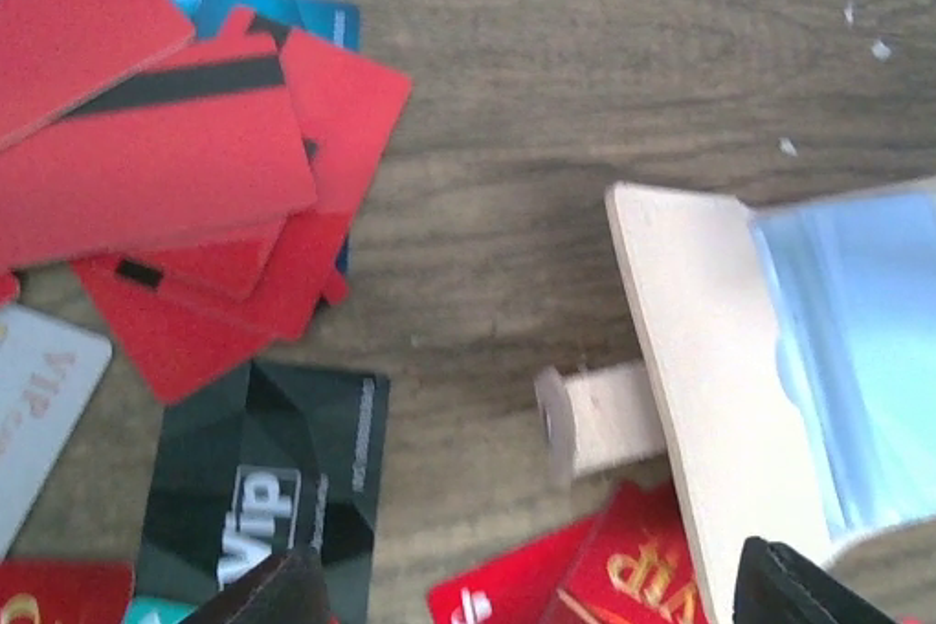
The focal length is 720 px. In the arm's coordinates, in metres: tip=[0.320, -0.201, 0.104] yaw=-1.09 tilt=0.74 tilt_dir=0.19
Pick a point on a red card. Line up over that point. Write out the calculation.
Red card: pixel (50, 15)
Where the gripper would land: (439, 558)
Error right in the picture: about -0.108 m
Error up in the picture: about 0.140 m
Picture right, in the arm's axes = (cos(yaw), sin(yaw)) = (cos(-1.09), sin(-1.09)) = (0.462, -0.887)
Picture up, in the arm's axes = (-sin(yaw), cos(yaw)) = (0.887, 0.462)
Move = error right * picture right + error up * picture up = -0.108 * (0.462, -0.887) + 0.140 * (0.887, 0.462) = (0.074, 0.160) m
Goal = tip + move = (0.320, -0.201) + (0.074, 0.160) = (0.394, -0.041) m
Distance to move = sqrt(0.074^2 + 0.160^2) = 0.176 m
Lined up before the move (within 0.02 m)? 0.176 >= 0.02, so no
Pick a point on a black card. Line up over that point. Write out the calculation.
Black card: pixel (270, 456)
Where the gripper would land: (439, 558)
Error right in the picture: about -0.043 m
Error up in the picture: about 0.024 m
Picture right, in the arm's axes = (cos(yaw), sin(yaw)) = (cos(-1.09), sin(-1.09)) = (0.462, -0.887)
Picture up, in the arm's axes = (-sin(yaw), cos(yaw)) = (0.887, 0.462)
Move = error right * picture right + error up * picture up = -0.043 * (0.462, -0.887) + 0.024 * (0.887, 0.462) = (0.001, 0.049) m
Goal = tip + move = (0.320, -0.201) + (0.001, 0.049) = (0.321, -0.152) m
Distance to move = sqrt(0.001^2 + 0.049^2) = 0.049 m
Lined up before the move (within 0.02 m)? 0.049 >= 0.02, so no
